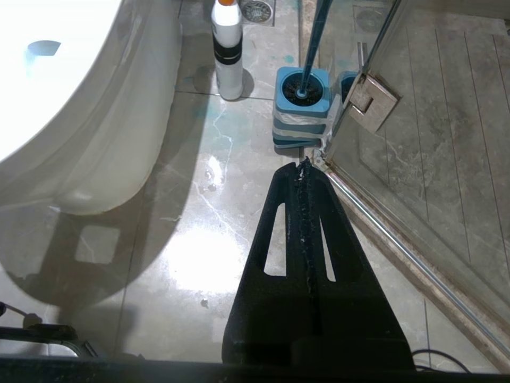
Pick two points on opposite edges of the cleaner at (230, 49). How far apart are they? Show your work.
Physical size ≈ 5.5 cm
Edge pixels: (213, 50), (241, 49)
Size in the image = sqrt((241 - 213)^2 + (50 - 49)^2) = 28 px
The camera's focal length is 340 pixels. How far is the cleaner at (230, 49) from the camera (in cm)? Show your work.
Depth = focal length * physical size / size in the image = 340 * 5.5 / 28 = 66.8 cm
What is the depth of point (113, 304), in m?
0.66
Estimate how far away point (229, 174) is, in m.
0.75
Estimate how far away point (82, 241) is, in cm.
69.7
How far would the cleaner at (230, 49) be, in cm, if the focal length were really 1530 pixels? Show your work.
Depth = focal length * physical size / size in the image = 1530 * 5.5 / 28 = 300.5 cm
